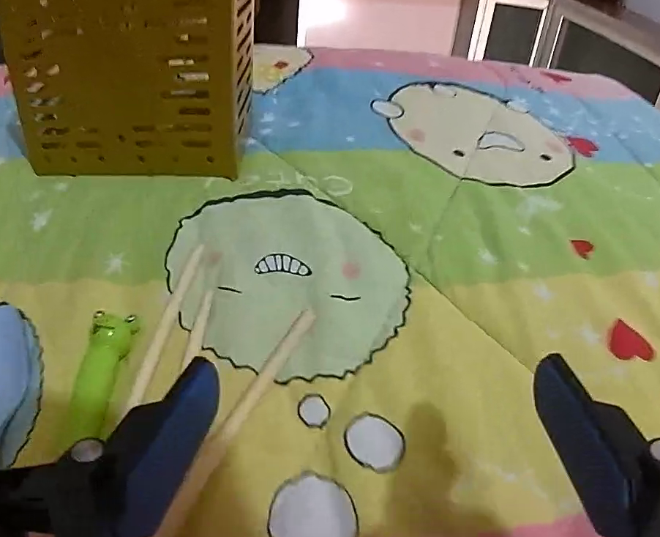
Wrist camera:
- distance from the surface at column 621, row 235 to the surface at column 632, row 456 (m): 0.21
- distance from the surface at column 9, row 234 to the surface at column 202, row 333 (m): 0.14
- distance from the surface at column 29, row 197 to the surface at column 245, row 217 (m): 0.15
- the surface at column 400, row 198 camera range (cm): 25
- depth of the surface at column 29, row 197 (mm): 237
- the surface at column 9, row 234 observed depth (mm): 213
